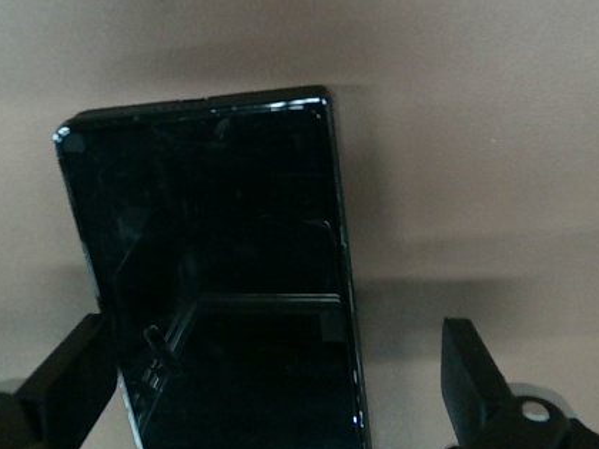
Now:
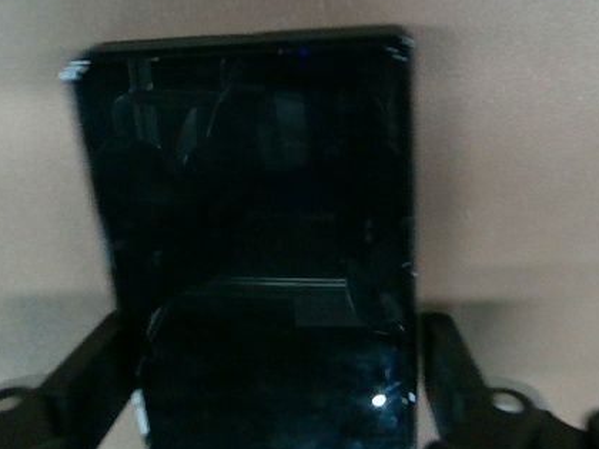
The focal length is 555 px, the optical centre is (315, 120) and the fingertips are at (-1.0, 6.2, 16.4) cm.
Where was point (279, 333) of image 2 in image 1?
[247, 337]
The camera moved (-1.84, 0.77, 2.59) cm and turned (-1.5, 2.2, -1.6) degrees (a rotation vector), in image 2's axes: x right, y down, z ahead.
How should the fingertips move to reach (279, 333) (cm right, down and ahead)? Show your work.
Same point in image 1: (247, 337)
Lens distortion: small
Corrected for the turn = (247, 337) rotated by (1.5, -2.2, 1.6) degrees = (220, 319)
Parallax in x = 220 - 279 = -59 px
Pixels from centre = 220 - 315 = -95 px
Depth = (focal length · move right - pixels from centre · move ahead) / parallax = (555 · (-1.84) - (-95) · 2.59) / (-59) = (-1021.2 - (-246.05)) / (-59) = -775.15 / (-59) = 13.1 cm
Right of the camera = (x - centre x) · depth / focal length = (279 - 315) · 13.1 / 555 = -0.8 cm
Down from the camera = (y - centre y) · depth / focal length = (333 - 120) · 13.1 / 555 = 5.0 cm
Offset = (right, down, depth) - fingertips = (-0.8, 5.0, 13.1) - (-1.0, 6.2, 16.4) = (0.2, -1.2, -3.3) cm
Between the fingers? maybe
